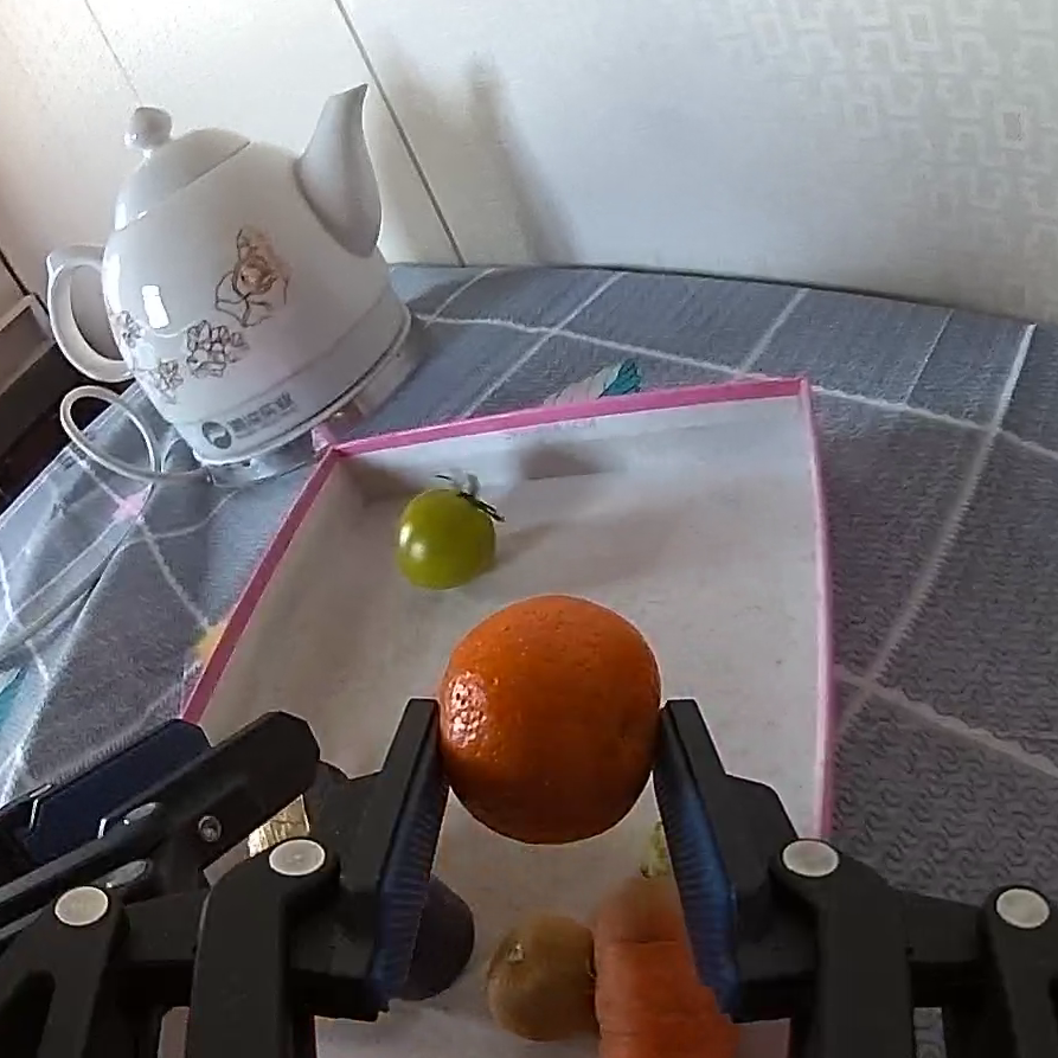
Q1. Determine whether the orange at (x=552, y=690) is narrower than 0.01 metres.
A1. No

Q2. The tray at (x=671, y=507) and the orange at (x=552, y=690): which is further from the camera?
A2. The tray

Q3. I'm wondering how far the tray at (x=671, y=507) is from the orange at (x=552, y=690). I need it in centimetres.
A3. 14 centimetres

